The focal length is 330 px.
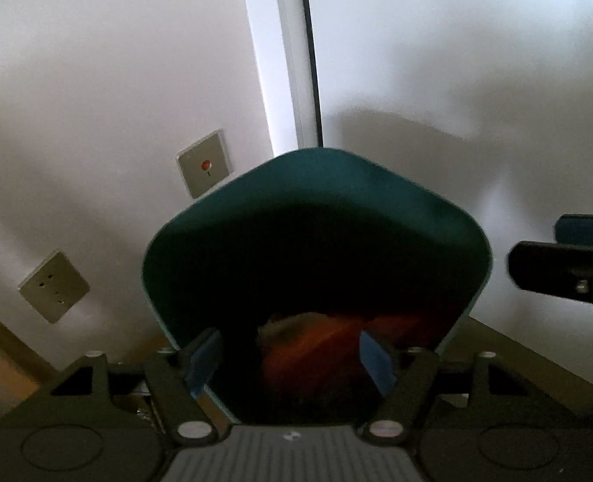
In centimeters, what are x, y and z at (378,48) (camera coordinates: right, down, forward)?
(10.8, -25.8, 36.5)

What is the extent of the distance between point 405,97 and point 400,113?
0.028m

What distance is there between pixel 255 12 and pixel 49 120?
0.323m

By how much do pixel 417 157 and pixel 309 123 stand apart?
0.628ft

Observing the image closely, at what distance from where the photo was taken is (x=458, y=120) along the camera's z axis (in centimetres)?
36.0

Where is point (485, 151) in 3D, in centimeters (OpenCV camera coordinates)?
(24.6, -12.0, 35.8)

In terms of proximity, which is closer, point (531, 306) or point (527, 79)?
point (527, 79)

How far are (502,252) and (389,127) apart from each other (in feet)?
0.851

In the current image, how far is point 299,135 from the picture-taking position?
0.515 m

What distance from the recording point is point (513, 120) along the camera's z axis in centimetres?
30.5

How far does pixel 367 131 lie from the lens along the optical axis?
18.72 inches

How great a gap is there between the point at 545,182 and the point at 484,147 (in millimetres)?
95

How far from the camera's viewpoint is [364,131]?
1.570 ft

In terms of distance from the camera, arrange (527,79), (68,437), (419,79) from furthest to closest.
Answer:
(419,79), (527,79), (68,437)

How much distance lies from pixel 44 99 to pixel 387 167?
0.490 metres

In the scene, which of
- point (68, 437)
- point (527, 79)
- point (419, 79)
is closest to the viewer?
point (68, 437)

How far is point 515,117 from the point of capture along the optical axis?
0.981 feet

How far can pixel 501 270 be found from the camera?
1.452 feet

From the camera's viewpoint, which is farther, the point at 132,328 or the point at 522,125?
the point at 132,328

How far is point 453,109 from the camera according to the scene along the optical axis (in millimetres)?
354

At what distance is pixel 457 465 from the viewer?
44 millimetres

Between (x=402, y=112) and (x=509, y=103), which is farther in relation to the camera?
(x=402, y=112)

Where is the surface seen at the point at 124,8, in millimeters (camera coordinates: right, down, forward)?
(-202, -276, 263)
